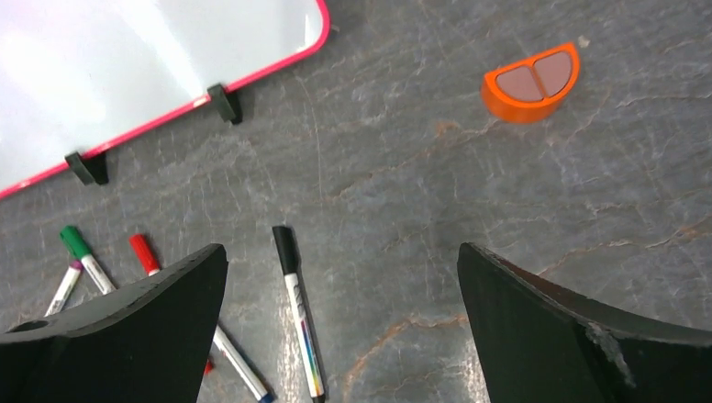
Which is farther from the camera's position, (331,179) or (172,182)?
(172,182)

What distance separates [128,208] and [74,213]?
2.50 inches

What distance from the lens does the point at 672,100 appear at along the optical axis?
29.1cm

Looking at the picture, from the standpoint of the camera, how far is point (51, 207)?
0.39 metres

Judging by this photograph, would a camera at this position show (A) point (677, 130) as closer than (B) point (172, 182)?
Yes

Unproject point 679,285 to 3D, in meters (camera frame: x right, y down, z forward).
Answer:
(0.216, 0.056, 0.268)

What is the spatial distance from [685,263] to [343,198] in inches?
9.57

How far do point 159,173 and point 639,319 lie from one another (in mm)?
381

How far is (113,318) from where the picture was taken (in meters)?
0.08

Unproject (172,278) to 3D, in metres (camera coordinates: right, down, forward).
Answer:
(-0.048, 0.020, 0.102)

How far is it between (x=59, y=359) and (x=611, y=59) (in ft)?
1.21

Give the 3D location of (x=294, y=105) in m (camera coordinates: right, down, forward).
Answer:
(-0.055, -0.086, 0.353)

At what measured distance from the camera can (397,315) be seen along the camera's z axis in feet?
0.99

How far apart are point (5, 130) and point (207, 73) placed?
0.20m

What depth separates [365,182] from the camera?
1.068 feet

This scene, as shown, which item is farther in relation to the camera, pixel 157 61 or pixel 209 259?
pixel 157 61

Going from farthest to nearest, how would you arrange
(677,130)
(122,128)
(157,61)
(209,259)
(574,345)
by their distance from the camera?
(122,128) > (157,61) > (677,130) > (209,259) > (574,345)

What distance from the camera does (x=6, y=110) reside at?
33.2cm

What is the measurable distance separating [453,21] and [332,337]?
10.96 inches

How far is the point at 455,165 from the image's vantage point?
0.31 meters

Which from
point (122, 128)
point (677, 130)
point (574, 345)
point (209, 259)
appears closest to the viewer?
point (574, 345)

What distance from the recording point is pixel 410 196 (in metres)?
0.32

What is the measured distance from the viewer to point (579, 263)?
0.926 feet
